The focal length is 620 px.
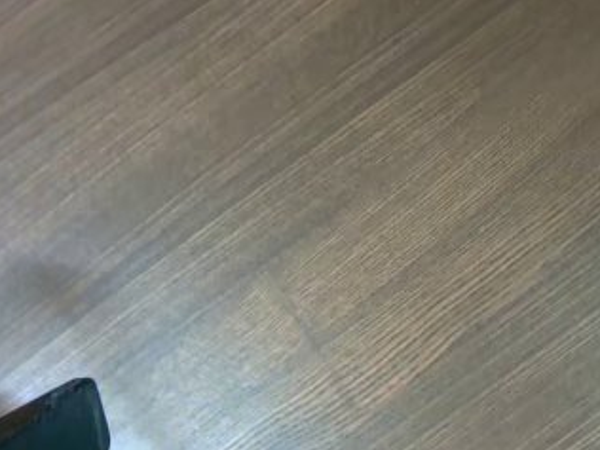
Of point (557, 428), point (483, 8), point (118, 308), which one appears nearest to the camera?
point (557, 428)

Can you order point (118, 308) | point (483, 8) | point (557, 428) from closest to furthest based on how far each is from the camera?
point (557, 428), point (483, 8), point (118, 308)

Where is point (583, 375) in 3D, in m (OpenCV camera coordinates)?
(0.155, 0.083, 0.321)

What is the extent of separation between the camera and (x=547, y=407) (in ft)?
1.066

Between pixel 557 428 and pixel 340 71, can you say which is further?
pixel 340 71

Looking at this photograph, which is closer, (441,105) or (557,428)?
(557,428)

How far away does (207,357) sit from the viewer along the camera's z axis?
38.0 centimetres

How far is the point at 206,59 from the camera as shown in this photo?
401 mm

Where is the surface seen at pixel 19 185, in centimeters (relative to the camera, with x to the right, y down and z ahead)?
(-17.3, -2.6, 42.5)

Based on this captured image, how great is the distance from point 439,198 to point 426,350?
0.087 m

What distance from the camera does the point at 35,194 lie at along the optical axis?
0.421m

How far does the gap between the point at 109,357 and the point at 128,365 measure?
0.013 meters

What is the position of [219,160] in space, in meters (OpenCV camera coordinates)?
(-0.047, -0.040, 0.391)

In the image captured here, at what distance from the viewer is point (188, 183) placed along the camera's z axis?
0.395 meters

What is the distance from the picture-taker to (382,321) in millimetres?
354

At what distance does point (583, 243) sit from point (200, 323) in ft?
0.747

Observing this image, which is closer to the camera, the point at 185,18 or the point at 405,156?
the point at 405,156

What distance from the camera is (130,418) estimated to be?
38.9cm

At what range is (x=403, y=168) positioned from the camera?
36.0 cm

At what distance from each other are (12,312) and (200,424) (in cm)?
13.8

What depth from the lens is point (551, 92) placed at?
340 millimetres

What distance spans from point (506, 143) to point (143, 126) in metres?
0.225

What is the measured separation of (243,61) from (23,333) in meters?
0.212
